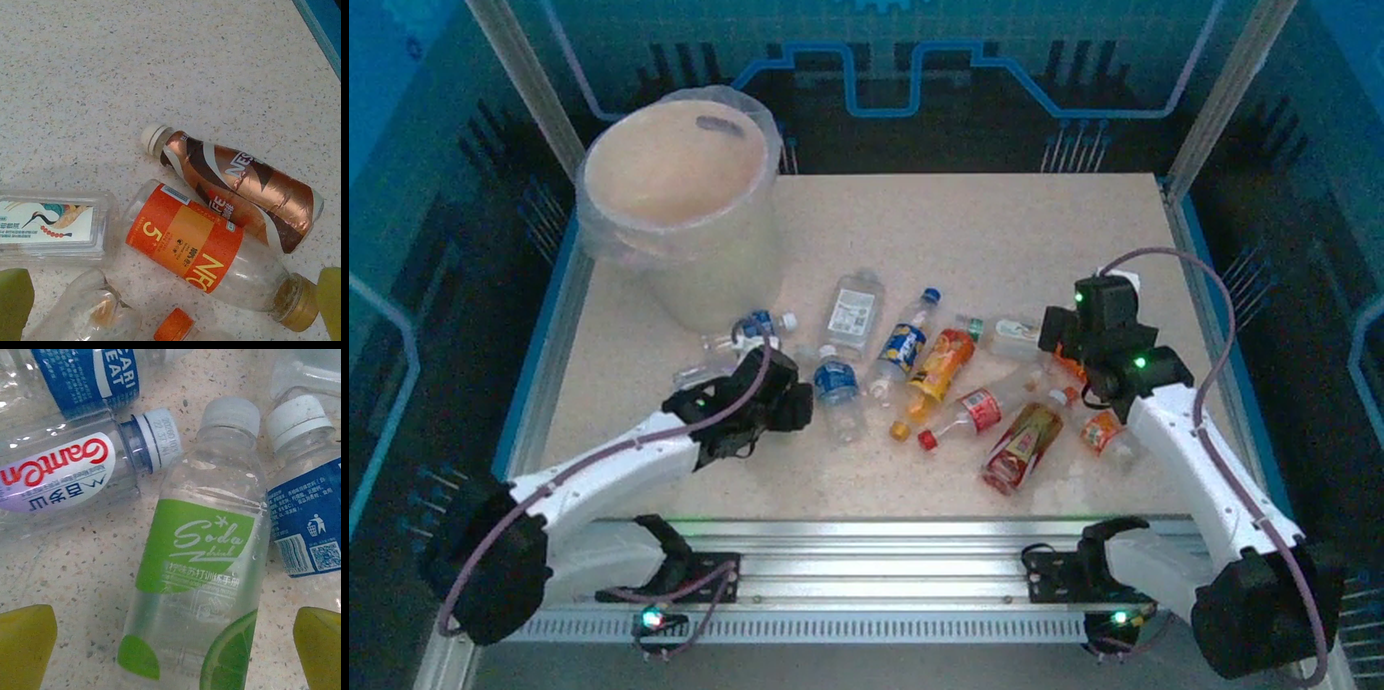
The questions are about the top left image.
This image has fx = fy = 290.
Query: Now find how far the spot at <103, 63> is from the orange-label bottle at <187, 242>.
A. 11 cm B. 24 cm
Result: B. 24 cm
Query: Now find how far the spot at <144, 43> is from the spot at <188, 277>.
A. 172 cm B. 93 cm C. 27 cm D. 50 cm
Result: C. 27 cm
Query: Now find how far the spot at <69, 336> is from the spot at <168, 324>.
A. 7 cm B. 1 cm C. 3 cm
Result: A. 7 cm
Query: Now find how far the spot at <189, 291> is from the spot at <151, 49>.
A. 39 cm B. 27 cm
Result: B. 27 cm
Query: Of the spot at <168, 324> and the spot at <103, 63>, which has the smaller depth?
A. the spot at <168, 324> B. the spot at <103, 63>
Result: A. the spot at <168, 324>
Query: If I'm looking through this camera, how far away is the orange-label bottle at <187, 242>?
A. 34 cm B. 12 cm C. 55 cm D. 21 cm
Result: D. 21 cm
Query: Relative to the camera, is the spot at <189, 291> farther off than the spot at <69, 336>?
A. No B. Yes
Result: B. Yes
